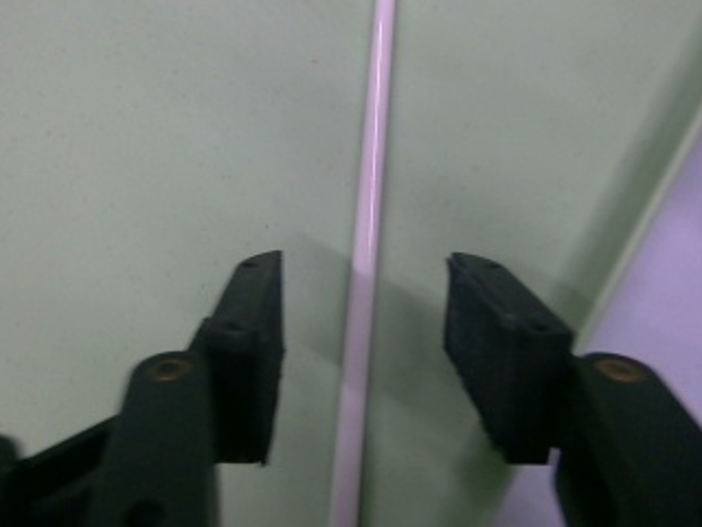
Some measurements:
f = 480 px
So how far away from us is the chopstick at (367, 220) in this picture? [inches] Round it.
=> It's 5 in away.
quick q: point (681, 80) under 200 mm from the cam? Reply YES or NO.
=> YES
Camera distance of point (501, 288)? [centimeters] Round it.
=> 8 cm from the camera.
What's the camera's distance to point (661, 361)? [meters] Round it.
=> I'd estimate 0.11 m.
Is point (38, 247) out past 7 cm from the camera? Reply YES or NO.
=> YES
